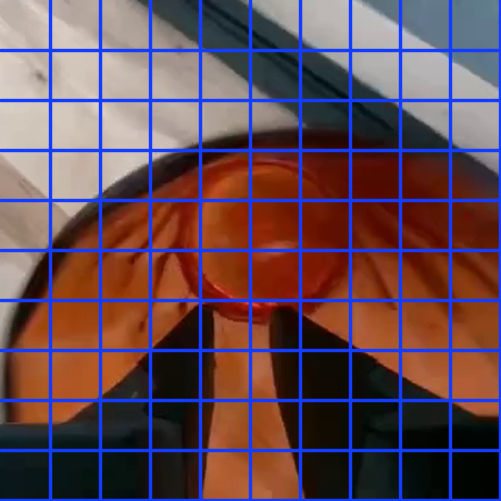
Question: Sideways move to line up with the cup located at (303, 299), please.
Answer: 2.9 centimetres right, approximately.

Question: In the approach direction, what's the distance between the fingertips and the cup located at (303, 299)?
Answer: Roughly 6.2 centimetres.

